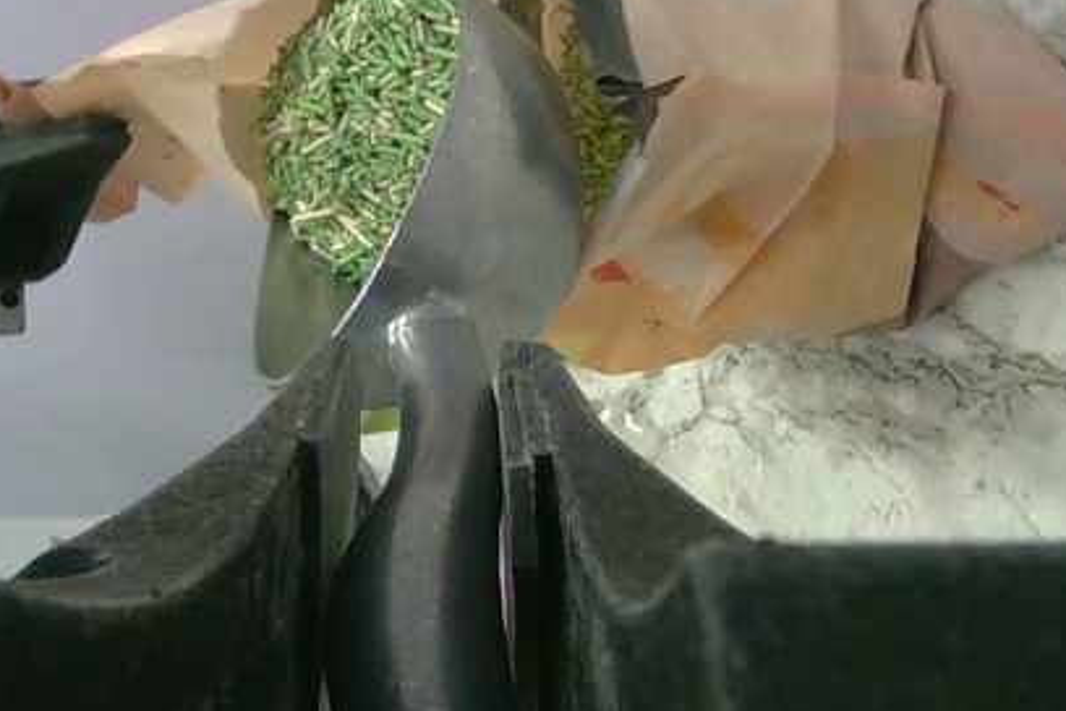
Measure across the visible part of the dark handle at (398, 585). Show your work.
True span ~ 1.6 cm
Edge pixels: (333, 593), (494, 575)
Apparent span = sqrt((494 - 333)**2 + (593 - 575)**2) = 162 px
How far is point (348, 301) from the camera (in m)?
0.217
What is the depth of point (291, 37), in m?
0.234
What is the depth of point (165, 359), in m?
0.925
